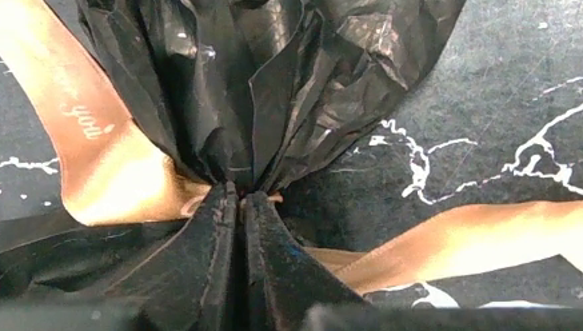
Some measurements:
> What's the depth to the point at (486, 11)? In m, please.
0.159 m
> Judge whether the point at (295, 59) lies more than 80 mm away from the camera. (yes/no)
yes
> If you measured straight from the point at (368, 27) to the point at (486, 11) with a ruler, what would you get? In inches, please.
1.3 in
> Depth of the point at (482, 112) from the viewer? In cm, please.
16.6 cm
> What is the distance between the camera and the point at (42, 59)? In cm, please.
19.4 cm
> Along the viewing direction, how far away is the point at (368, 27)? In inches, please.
6.1 in
